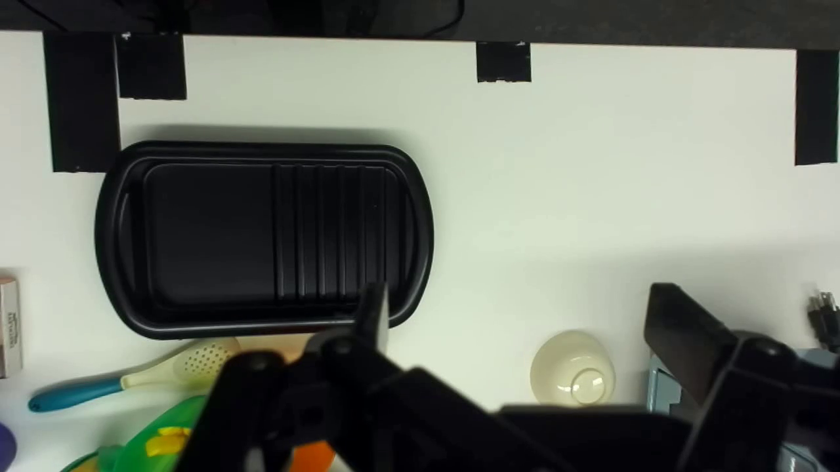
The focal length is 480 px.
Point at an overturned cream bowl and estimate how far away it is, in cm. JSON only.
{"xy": [571, 366], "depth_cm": 44.0}
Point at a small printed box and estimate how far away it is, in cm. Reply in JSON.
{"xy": [9, 328], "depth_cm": 37.0}
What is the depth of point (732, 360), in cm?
10.9
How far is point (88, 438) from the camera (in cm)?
40.3
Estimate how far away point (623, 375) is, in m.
0.48
